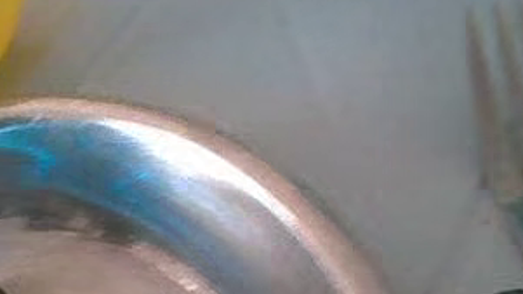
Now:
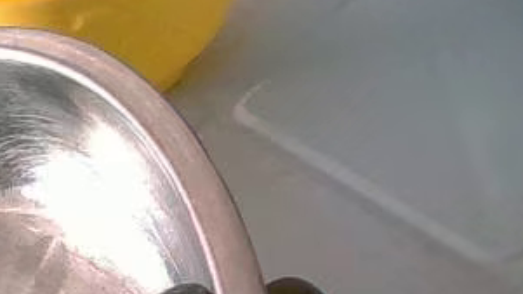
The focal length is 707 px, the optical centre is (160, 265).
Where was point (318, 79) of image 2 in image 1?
[151, 72]
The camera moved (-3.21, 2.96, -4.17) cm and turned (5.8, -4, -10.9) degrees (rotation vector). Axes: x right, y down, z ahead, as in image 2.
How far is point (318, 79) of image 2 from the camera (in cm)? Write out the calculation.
Match in image 1: (151, 72)
Lens distortion: small
With the camera's turn undone = (151, 72) rotated by (-5.8, 4, 10.9) degrees = (229, 153)
Disparity in x = 229 - 318 = -89 px
Pixels from centre = 229 - 160 = 69 px
Depth = (focal length * move right - pixels from centre * move ahead) / disparity = (707 * (-3.21) - 69 * (-4.17)) / (-89) = (-2269.47 - (-287.73)) / (-89) = -1981.74 / (-89) = 22.3 cm
